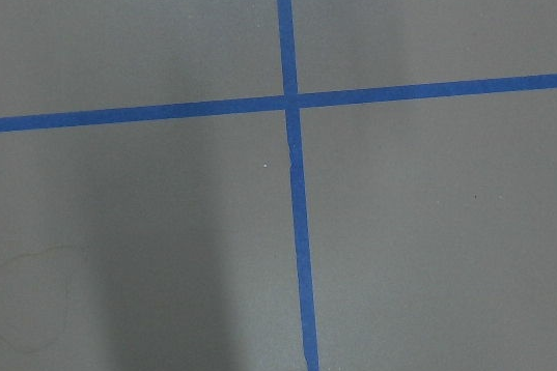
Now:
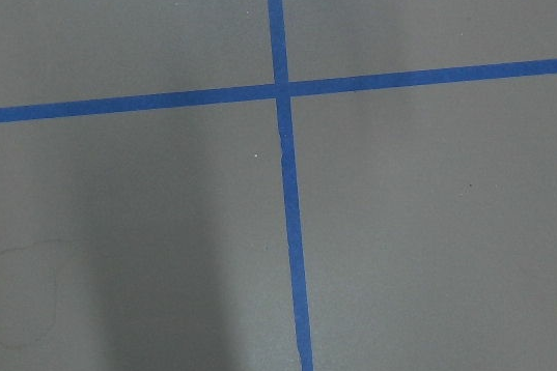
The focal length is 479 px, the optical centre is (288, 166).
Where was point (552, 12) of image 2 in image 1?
[555, 28]
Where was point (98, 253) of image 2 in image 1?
[109, 260]
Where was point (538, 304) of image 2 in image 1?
[541, 313]
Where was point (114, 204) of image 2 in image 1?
[126, 212]
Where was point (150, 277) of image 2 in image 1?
[160, 283]
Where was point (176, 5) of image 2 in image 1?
[189, 18]
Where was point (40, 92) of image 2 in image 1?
[55, 102]
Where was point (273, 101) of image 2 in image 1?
[282, 112]
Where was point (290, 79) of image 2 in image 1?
[299, 91]
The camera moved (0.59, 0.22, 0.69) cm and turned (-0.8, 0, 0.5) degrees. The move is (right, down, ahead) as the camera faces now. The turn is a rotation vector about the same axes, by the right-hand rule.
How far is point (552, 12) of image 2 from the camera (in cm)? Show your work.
Match in image 1: (555, 28)
Lens distortion: small
Without the rotation = (555, 28) rotated by (0.8, 0, -0.5) degrees = (555, 18)
Disparity in y = 18 - 12 = 6 px, too small to triangulate
Depth ≈ 32.2 cm
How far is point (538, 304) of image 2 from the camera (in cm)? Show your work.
Match in image 1: (541, 313)
Lens distortion: small
Without the rotation = (541, 313) rotated by (0.8, 0, -0.5) degrees = (541, 304)
Disparity in x = 541 - 538 = 3 px, too small to triangulate
Depth ≈ 33.1 cm
